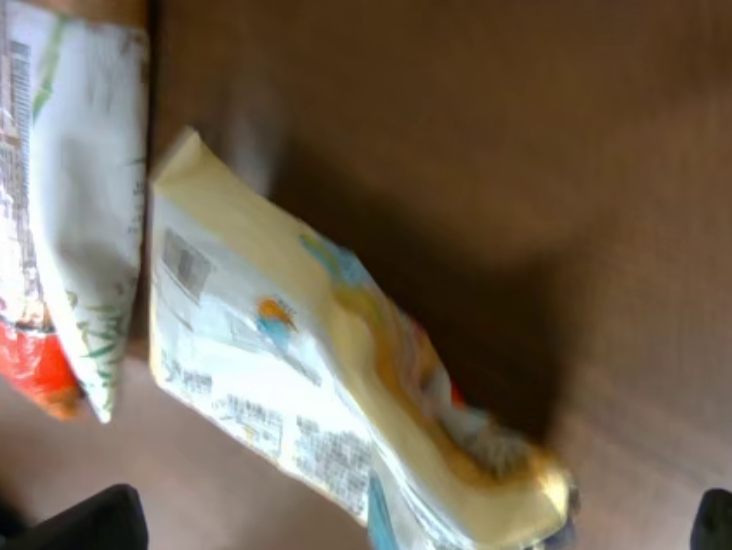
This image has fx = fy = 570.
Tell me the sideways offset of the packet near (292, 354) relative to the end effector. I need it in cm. left: 3.8
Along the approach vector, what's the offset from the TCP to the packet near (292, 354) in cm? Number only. 7.9
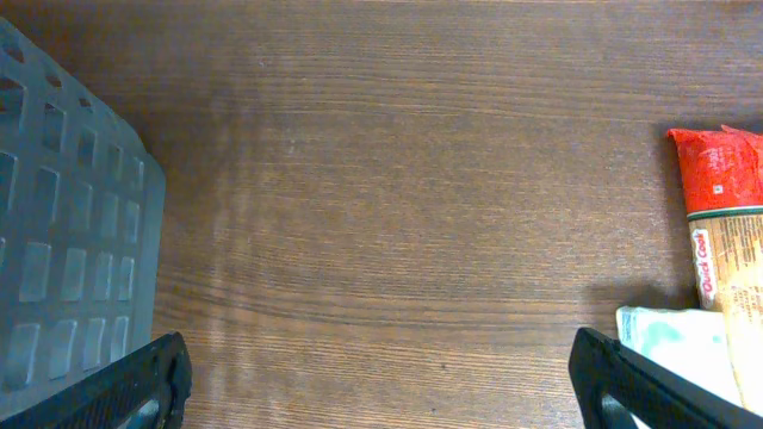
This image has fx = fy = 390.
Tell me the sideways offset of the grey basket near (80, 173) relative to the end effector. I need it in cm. left: 16.8
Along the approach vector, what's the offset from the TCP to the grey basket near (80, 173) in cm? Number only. 13.0
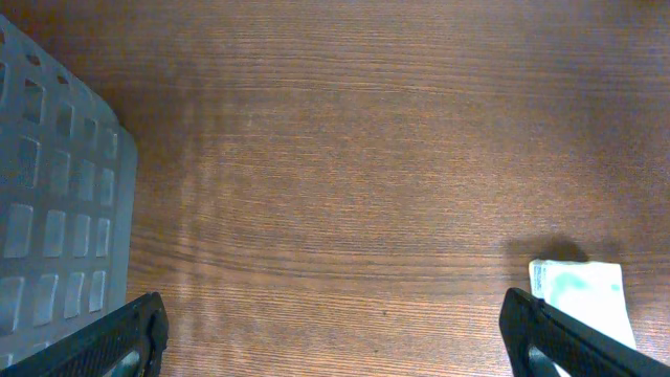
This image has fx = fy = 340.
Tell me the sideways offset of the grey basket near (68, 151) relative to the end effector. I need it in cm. left: 17.2
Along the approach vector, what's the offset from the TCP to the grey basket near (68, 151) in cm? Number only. 13.4
